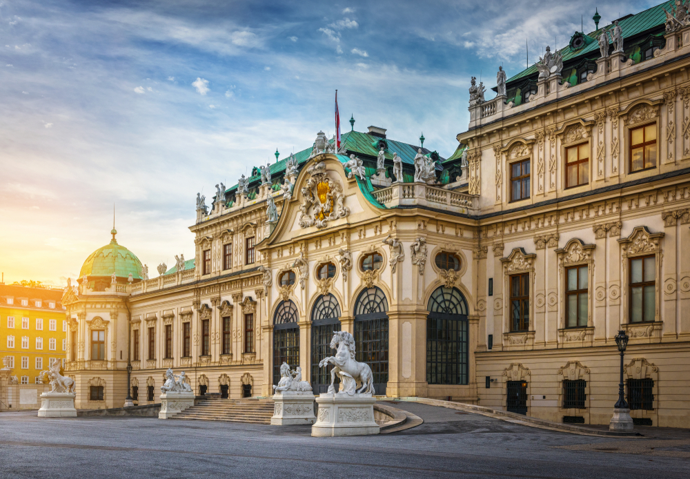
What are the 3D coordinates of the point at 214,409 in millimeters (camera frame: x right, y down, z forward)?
(-6069, 7895, 37125)

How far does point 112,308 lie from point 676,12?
48629 millimetres

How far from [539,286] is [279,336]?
14778 mm

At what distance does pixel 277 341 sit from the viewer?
42375 millimetres

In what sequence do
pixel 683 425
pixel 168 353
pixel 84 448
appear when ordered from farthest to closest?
pixel 168 353, pixel 683 425, pixel 84 448

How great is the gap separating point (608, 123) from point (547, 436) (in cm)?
1447

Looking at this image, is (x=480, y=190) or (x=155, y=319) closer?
(x=480, y=190)

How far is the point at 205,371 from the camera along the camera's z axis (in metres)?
53.5

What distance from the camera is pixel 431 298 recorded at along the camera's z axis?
35250 millimetres

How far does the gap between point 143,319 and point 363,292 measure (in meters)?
30.8

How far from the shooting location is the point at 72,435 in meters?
24.5

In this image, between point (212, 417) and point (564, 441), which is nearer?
point (564, 441)

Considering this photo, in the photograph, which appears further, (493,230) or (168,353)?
(168,353)

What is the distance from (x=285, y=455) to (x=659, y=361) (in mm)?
17298

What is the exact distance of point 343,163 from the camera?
38312 millimetres

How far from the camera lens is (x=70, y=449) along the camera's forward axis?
1830cm

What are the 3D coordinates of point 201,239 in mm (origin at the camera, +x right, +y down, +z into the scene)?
(-10125, 24, 56562)

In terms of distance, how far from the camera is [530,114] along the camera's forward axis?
34.4 m

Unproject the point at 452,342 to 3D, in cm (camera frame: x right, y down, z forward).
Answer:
(481, 459, 3562)

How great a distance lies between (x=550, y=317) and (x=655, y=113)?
909 centimetres

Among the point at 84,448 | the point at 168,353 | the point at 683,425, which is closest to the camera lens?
the point at 84,448

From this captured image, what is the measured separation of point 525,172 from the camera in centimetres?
3516

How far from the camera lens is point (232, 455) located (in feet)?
56.2
